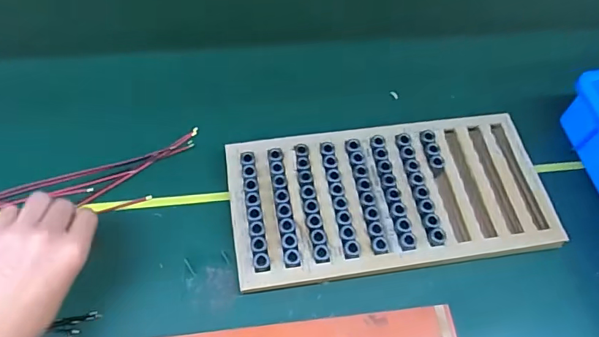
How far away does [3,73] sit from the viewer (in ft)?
2.049

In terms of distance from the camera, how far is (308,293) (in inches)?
18.33

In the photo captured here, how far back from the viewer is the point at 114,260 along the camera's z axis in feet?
1.565

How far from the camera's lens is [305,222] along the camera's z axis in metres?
0.477

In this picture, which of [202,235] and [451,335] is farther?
[202,235]

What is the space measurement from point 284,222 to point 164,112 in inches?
14.12

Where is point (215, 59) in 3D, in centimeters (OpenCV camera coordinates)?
(-14.0, -18.0, 74.1)

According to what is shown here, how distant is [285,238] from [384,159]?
14.8cm

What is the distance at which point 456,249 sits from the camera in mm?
478

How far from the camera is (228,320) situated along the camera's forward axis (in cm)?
45.7

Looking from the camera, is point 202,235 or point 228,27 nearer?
point 202,235

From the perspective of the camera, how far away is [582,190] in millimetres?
546

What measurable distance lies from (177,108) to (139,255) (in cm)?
31.9

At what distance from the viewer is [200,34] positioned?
29.31 inches

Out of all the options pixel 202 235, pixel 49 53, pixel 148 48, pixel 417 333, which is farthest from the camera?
pixel 148 48

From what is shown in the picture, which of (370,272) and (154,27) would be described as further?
(154,27)

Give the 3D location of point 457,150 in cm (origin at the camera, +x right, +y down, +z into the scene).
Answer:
(18.7, -2.1, 53.1)

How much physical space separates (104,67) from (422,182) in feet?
1.697

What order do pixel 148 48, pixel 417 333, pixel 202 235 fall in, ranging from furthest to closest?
pixel 148 48 → pixel 202 235 → pixel 417 333

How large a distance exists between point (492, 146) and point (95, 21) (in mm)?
608

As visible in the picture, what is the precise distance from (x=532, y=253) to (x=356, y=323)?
0.688 feet

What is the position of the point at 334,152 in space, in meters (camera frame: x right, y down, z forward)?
(0.041, -0.019, 0.519)

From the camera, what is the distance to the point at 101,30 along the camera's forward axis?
0.700m
